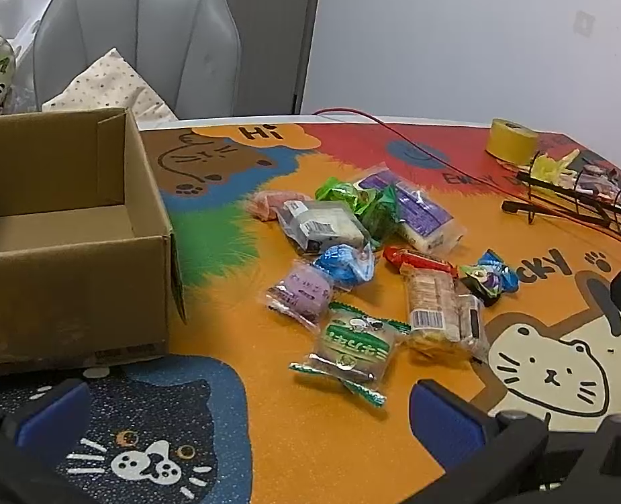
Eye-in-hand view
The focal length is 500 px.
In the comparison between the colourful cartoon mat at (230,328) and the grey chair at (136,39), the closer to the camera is the colourful cartoon mat.
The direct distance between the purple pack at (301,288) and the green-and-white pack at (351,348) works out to 64mm.
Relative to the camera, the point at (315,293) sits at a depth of 369mm.
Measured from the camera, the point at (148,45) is 1061mm away.
